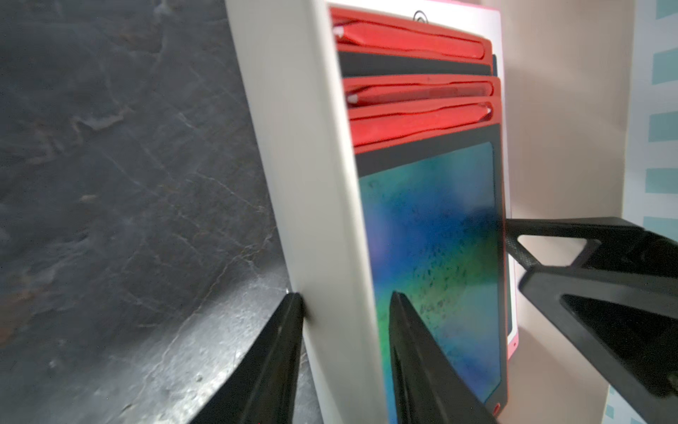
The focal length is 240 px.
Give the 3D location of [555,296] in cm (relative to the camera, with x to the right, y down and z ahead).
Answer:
(10.8, 4.2, 11.9)

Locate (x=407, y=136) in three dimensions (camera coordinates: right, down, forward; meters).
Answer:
(0.030, -0.030, 0.106)

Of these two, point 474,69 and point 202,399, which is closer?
point 202,399

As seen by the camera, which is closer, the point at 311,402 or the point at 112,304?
the point at 112,304

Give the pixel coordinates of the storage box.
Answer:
[312, 183]

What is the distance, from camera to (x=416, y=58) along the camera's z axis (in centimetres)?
10.7

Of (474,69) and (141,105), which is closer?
(141,105)

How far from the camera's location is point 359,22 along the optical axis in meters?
0.09

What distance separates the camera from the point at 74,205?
76mm

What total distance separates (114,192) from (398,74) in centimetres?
11.6

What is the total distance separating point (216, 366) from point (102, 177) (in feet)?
0.26

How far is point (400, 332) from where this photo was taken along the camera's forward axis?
0.08 metres

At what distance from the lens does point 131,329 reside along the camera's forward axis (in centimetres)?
8.4

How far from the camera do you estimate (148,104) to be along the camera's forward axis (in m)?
0.09

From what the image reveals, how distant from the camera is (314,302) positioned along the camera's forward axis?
93mm

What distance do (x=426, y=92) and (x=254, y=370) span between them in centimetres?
12.0

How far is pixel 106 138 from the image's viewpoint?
0.263 feet

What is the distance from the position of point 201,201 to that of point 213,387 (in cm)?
7.2
